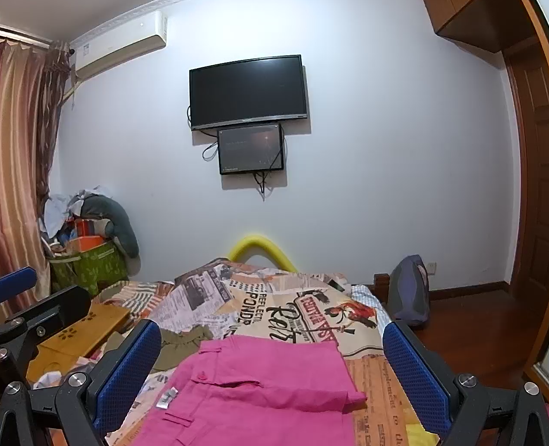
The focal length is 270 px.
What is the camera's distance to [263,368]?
45.9 cm

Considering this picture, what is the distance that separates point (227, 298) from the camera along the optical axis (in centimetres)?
83.7

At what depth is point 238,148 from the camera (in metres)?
1.593

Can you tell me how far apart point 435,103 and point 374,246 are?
114.4cm

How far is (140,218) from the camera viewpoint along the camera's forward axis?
70.86 inches

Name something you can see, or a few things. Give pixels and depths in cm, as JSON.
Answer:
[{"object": "backpack", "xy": [408, 292], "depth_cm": 147.0}, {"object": "yellow cloth", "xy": [421, 443], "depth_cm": 26.9}]

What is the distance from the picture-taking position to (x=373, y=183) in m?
1.648

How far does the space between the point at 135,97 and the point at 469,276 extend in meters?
2.938

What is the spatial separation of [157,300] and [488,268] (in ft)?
7.890

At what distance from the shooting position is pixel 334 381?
432 millimetres

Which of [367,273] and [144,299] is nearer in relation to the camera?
[144,299]

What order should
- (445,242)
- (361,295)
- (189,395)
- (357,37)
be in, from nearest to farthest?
(189,395) < (361,295) < (357,37) < (445,242)

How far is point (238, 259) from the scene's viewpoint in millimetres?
1764

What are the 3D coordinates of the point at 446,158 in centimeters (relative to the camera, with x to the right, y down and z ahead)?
(120.8, -48.9, 157.2)

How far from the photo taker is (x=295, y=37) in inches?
59.33

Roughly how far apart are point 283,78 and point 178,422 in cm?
171.8

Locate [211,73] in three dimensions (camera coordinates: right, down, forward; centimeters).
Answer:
(-40.3, -99.5, 152.6)

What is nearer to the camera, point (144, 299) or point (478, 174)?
point (144, 299)
